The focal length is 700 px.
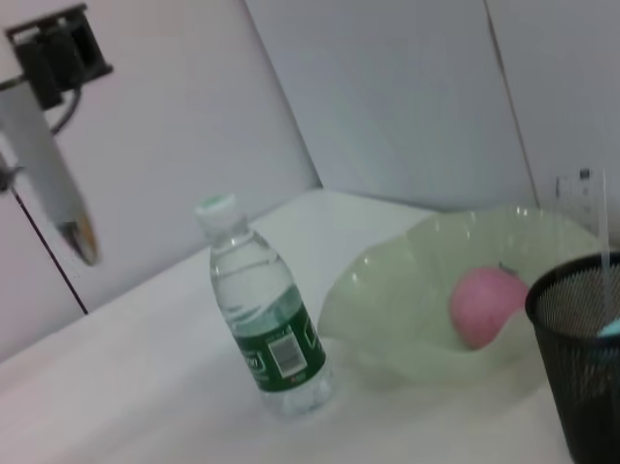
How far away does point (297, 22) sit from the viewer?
85.2 cm

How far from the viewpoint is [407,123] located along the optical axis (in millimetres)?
762

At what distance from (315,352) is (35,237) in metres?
0.482

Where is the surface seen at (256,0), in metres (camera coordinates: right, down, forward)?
(-0.067, -0.295, 0.906)

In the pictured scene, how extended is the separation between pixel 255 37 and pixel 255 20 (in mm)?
24

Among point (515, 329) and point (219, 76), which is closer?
point (515, 329)

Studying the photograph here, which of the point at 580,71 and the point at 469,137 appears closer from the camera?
the point at 580,71

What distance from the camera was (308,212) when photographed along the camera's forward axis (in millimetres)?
948

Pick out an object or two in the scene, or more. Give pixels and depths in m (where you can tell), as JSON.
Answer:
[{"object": "black mesh pen holder", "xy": [618, 368]}, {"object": "pale green fruit plate", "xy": [403, 323], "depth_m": 0.593}]

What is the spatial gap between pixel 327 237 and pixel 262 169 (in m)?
0.191

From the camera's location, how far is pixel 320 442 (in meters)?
0.507

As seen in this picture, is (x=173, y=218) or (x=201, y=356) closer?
(x=201, y=356)

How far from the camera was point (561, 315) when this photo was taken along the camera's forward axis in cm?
40.1

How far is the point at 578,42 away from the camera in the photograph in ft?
1.748

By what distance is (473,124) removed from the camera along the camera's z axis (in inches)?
26.54

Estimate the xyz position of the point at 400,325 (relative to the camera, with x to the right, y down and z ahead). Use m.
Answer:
(0.077, 0.080, 0.592)

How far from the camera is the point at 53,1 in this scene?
0.829 meters

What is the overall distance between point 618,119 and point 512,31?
11.6 centimetres
